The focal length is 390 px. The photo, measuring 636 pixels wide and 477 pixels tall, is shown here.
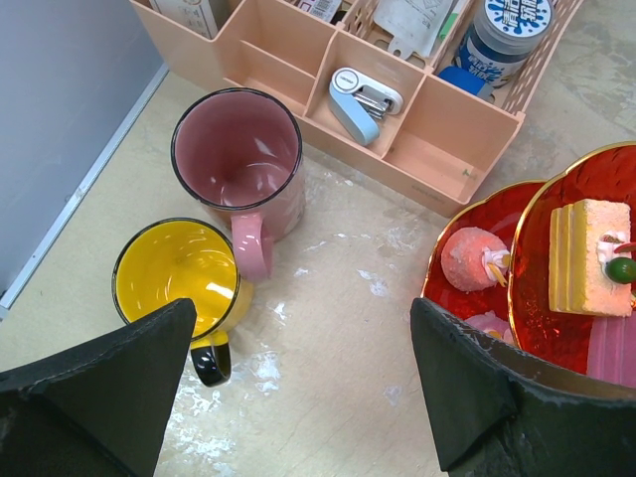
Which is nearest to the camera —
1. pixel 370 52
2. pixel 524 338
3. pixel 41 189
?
pixel 524 338

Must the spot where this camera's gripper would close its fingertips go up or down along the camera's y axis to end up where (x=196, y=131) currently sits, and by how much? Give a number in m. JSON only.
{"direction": "up", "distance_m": 0.102}

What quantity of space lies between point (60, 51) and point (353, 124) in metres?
0.26

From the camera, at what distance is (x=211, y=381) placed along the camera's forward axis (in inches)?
10.35

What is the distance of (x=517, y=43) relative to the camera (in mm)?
339

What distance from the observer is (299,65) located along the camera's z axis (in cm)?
37.3

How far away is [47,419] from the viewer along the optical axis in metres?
0.07

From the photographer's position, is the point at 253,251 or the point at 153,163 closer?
the point at 253,251

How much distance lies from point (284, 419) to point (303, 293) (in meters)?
0.11

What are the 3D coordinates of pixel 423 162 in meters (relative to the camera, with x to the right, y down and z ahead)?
(0.099, -0.078, 0.381)

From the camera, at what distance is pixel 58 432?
0.07 m

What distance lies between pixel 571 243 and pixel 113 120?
0.43 meters

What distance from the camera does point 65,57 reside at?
1.099 ft

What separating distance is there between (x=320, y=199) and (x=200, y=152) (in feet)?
0.41

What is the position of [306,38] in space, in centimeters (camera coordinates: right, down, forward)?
(-1.4, -18.0, 33.9)

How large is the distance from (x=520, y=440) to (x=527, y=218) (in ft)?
0.58

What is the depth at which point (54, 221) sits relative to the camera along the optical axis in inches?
15.36

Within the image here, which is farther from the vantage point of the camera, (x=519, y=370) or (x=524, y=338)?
(x=524, y=338)

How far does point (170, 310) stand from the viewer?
126 millimetres

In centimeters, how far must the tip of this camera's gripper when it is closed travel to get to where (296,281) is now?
20.6

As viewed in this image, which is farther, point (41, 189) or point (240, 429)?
point (41, 189)

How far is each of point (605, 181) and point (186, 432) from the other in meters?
0.35

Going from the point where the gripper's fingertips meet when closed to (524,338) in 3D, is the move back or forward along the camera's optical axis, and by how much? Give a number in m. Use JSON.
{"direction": "forward", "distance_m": 0.064}

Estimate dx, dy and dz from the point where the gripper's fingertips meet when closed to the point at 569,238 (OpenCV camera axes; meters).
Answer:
(0.151, -0.027, 0.072)

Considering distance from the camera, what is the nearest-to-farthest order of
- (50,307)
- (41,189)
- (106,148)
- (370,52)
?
1. (370,52)
2. (50,307)
3. (41,189)
4. (106,148)

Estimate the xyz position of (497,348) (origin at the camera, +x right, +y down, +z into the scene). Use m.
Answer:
(0.042, 0.026, 0.094)

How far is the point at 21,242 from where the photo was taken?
0.37 meters
